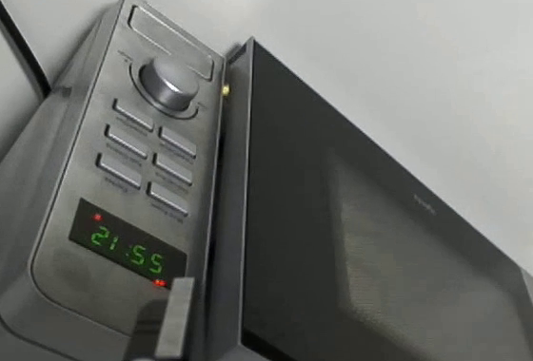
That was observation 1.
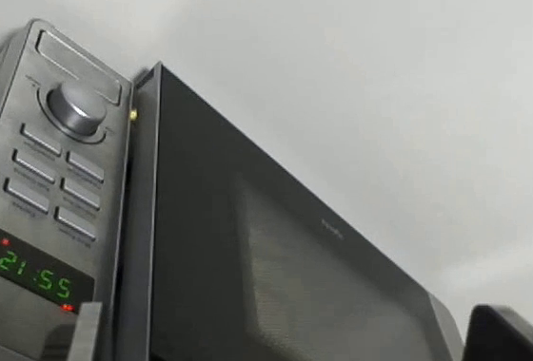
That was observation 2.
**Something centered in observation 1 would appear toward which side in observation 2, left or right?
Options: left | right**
left

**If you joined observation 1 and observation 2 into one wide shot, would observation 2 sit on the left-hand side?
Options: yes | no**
no

